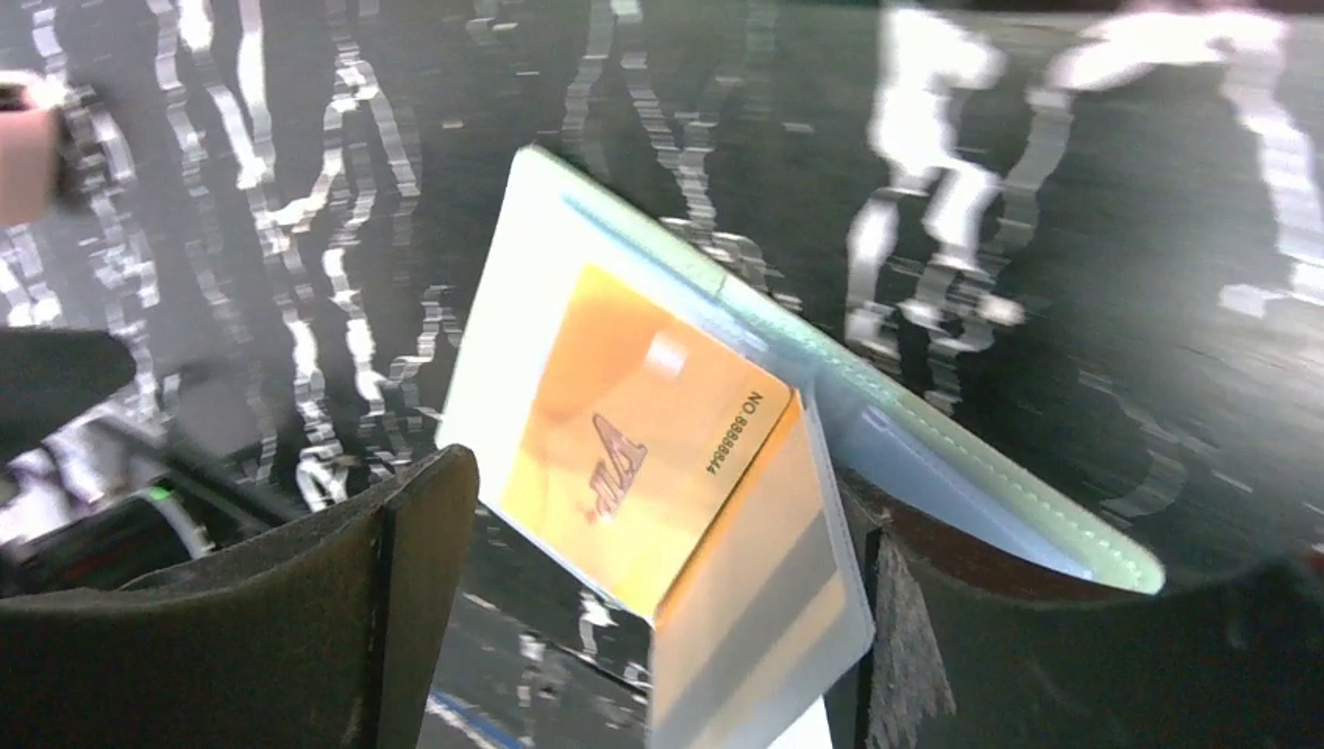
- Judging by the image, how wide do you think the tan-gold credit card near (654, 412) is? Tell me briefly.
- Around 5.5 centimetres across.
- Can you tell me which is farther away, the tan-gold credit card near (654, 412) or the small pinkish-white clip? Answer in a sentence.
- The small pinkish-white clip is the farther one.
